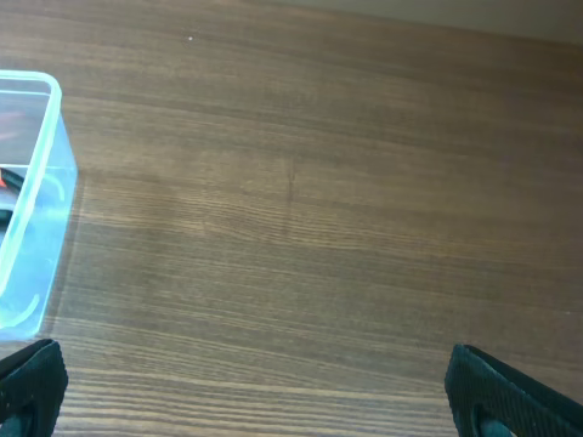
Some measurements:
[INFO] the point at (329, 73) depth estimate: 495 millimeters
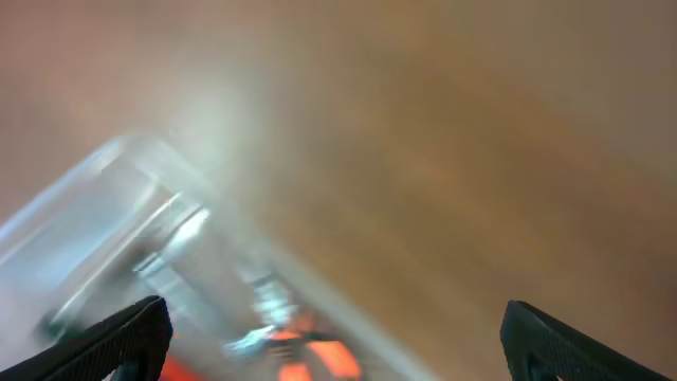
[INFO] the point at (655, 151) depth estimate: 393 millimeters
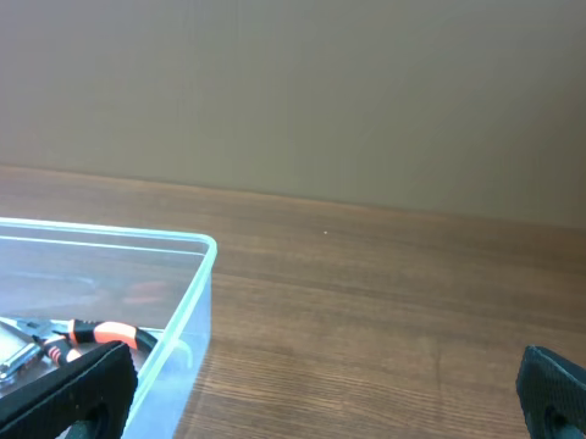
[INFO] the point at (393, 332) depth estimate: 371 millimeters
